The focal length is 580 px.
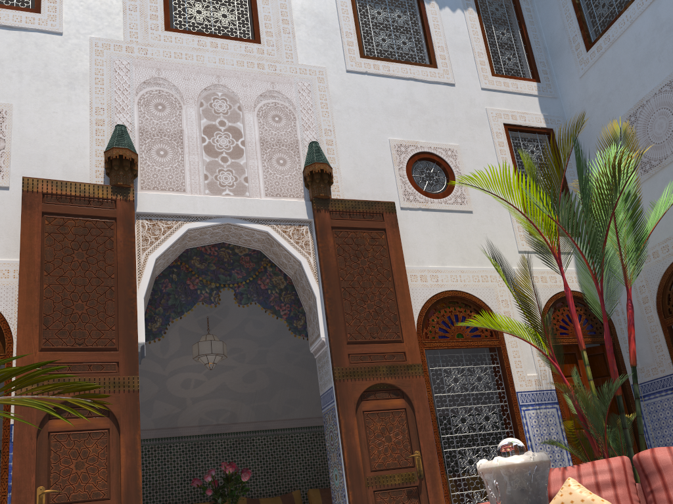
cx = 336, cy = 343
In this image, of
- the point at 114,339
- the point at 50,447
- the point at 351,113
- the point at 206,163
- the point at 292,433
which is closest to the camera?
the point at 50,447

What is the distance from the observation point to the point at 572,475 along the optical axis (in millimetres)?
2608

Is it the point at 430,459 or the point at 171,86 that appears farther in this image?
the point at 171,86

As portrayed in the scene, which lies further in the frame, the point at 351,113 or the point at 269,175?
the point at 351,113

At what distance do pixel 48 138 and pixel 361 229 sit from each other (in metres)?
1.93

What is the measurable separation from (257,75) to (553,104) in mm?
2456

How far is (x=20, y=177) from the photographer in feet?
10.6

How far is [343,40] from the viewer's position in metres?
4.26

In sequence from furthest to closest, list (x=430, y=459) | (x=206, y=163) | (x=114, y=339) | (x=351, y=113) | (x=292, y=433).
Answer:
(x=292, y=433) → (x=351, y=113) → (x=206, y=163) → (x=430, y=459) → (x=114, y=339)

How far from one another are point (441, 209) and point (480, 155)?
2.09 ft

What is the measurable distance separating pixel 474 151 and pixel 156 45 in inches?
92.0

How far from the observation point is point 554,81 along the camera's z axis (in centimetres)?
482

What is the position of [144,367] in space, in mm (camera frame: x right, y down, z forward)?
(-1799, 228, 5387)

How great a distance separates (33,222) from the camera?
307 cm

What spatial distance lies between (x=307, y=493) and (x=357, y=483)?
229cm

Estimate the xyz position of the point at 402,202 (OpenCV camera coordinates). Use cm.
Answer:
(46, -97, 397)

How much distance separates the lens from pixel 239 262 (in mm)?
3765

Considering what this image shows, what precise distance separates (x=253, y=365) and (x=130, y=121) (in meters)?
2.73

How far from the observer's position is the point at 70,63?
3.55 meters

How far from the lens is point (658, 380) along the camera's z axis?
13.0 ft

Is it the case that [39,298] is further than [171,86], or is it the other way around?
[171,86]

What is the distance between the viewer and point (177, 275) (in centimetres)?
364

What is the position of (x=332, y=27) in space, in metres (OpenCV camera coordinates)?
(-0.03, -2.35, 4.27)
